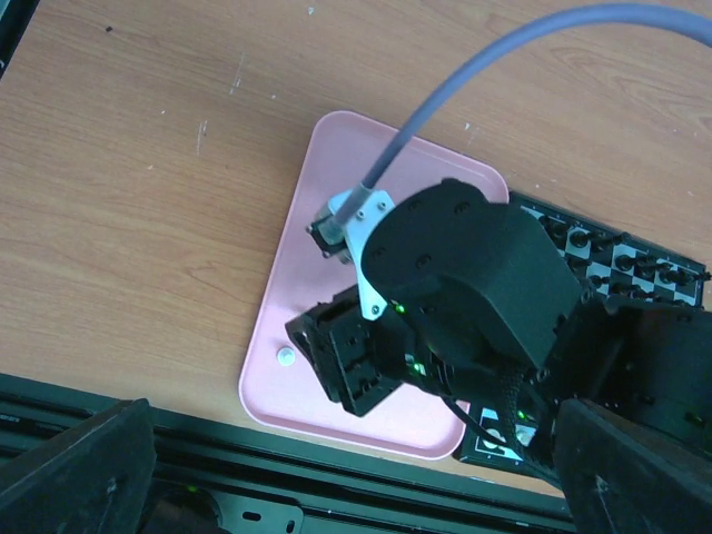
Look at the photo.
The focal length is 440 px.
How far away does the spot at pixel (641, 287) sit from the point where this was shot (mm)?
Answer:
487 millimetres
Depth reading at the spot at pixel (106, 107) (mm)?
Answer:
382 millimetres
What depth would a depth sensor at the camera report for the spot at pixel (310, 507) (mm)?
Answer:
390 millimetres
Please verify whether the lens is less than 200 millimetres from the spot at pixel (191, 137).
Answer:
No
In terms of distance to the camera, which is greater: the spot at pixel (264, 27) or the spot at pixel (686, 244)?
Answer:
The spot at pixel (686, 244)
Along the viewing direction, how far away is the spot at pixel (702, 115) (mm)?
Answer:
581 millimetres
